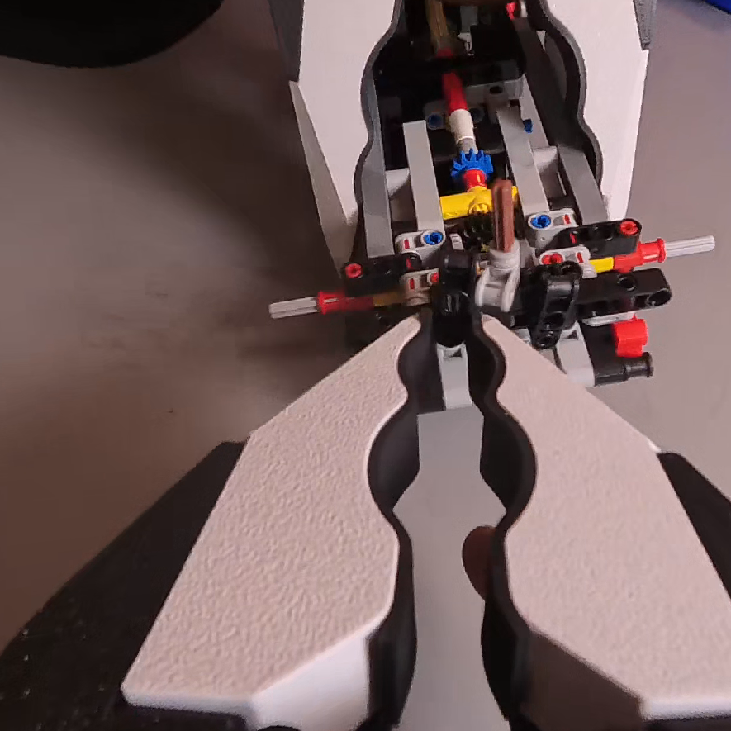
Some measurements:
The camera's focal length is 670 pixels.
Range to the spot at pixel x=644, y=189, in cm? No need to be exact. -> It's roughly 28 cm from the lens.
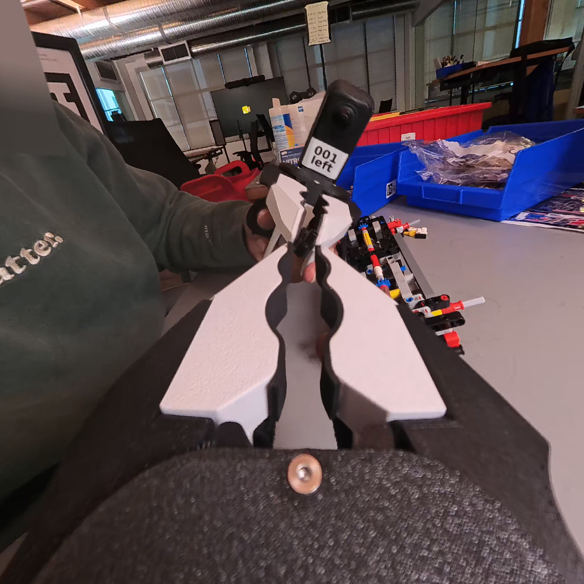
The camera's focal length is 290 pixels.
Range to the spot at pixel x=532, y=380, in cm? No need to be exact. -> It's roughly 20 cm from the lens.
